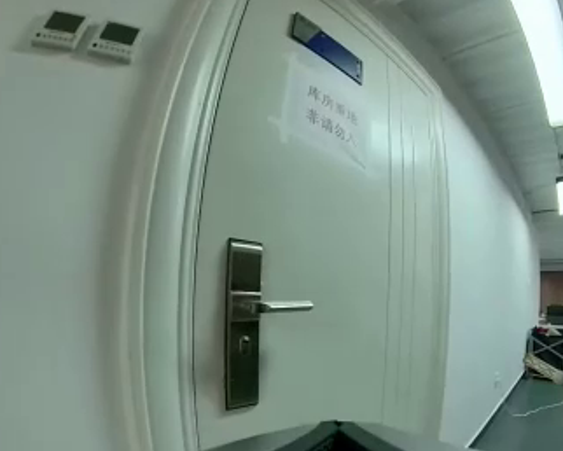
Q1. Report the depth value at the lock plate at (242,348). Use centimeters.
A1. 46.3

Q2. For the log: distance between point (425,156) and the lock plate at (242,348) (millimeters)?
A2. 985

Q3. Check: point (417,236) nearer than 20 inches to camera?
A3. No.

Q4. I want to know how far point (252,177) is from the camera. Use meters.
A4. 0.556

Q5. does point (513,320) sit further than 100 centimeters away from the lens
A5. Yes.

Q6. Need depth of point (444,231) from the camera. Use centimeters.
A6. 96.7

